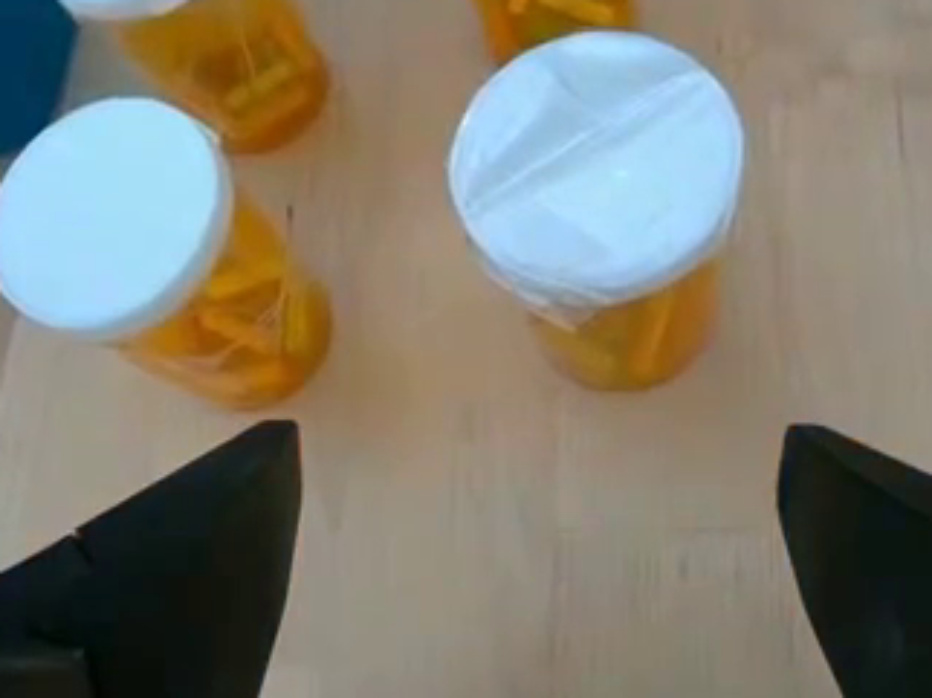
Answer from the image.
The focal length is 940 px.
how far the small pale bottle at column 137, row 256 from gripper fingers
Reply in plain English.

Approximately 8.6 cm.

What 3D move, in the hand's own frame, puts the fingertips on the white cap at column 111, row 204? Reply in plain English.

7.0 cm left, 1.8 cm up and 6.4 cm forward, relative to the hand.

